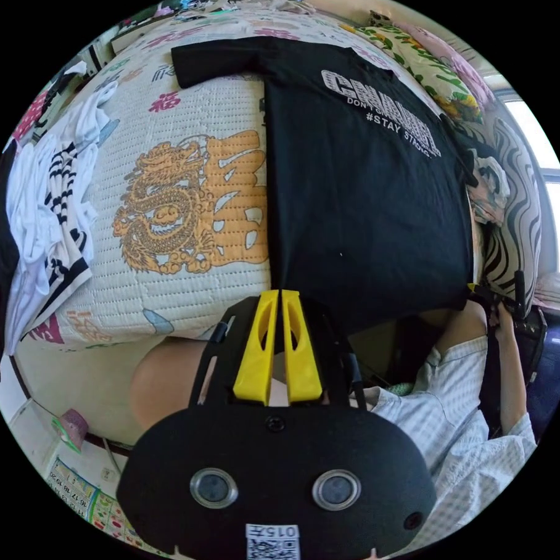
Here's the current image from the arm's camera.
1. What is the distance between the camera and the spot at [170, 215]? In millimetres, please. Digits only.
153
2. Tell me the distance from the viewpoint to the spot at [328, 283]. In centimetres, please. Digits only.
21.2
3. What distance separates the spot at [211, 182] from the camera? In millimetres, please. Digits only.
164
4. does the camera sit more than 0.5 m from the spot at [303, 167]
no
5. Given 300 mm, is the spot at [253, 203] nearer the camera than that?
yes
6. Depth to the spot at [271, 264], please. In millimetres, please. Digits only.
186
